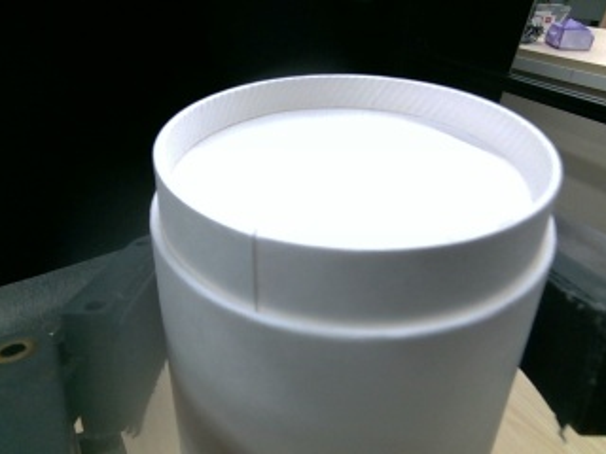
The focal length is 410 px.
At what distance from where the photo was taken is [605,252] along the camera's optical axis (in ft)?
4.82

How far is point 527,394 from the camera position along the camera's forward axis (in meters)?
0.45

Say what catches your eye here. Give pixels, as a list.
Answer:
- top cup (349, 178)

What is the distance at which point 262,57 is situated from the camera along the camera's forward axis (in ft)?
3.00

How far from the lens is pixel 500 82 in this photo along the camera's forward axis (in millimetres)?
1125

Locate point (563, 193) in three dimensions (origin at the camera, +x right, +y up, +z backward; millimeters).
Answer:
(905, 116, -1441)

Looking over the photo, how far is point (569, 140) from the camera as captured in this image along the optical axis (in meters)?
1.38

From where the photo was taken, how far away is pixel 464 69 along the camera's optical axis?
1174mm

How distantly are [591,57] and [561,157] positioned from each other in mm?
318

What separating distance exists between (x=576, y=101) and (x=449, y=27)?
365mm

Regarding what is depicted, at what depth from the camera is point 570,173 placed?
139.6 cm

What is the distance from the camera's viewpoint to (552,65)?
4.212 ft

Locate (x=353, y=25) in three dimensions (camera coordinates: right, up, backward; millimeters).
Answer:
(109, 443, -901)

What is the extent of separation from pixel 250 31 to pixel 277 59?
0.270 ft
